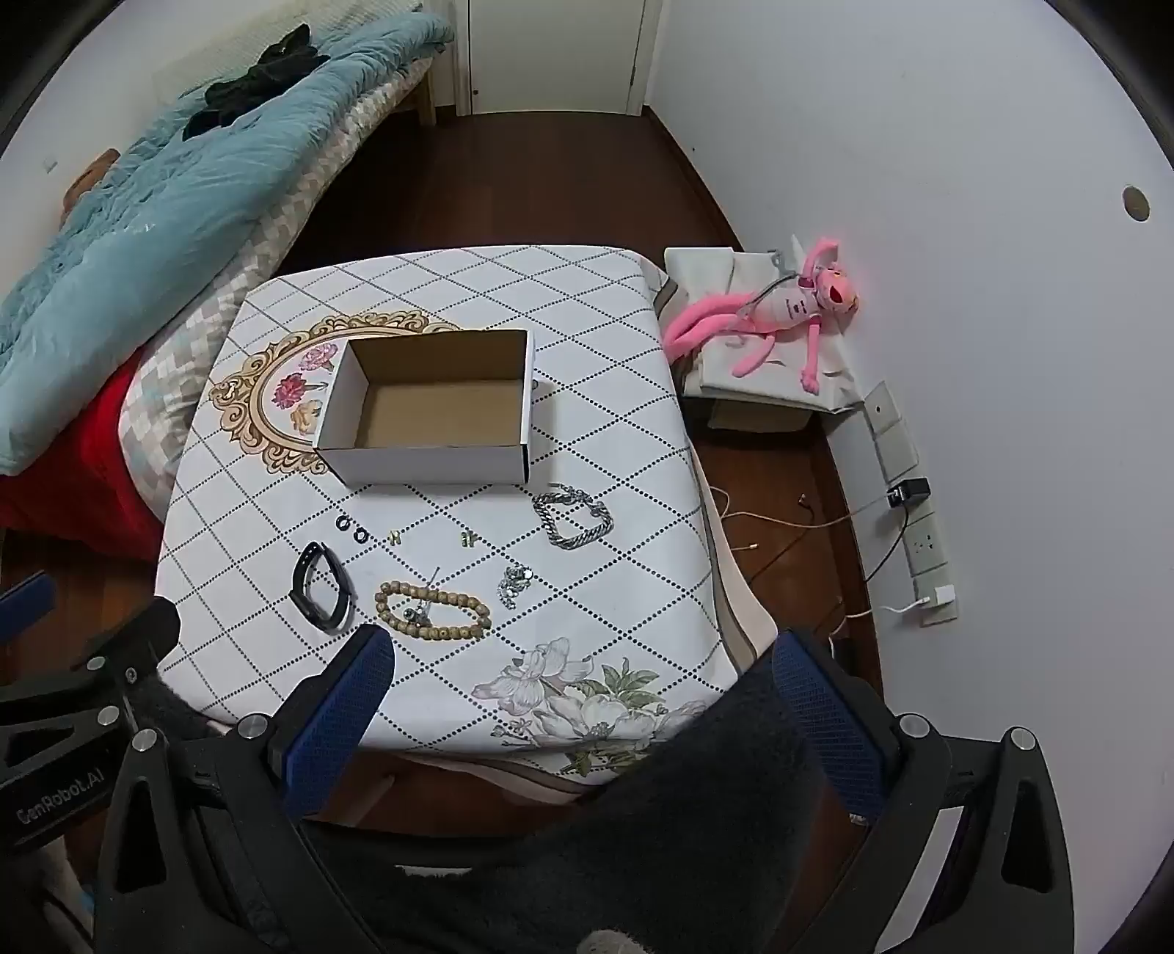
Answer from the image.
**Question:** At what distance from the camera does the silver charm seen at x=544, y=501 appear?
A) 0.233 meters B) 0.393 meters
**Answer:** B

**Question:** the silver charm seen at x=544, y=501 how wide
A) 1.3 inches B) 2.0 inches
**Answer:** B

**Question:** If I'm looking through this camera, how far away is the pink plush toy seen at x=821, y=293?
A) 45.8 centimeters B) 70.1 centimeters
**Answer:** B

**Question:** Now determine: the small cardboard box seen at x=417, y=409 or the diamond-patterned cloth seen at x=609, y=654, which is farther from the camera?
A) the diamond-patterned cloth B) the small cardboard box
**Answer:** B

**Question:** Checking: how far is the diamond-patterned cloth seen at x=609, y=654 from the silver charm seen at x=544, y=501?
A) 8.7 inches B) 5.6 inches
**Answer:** B

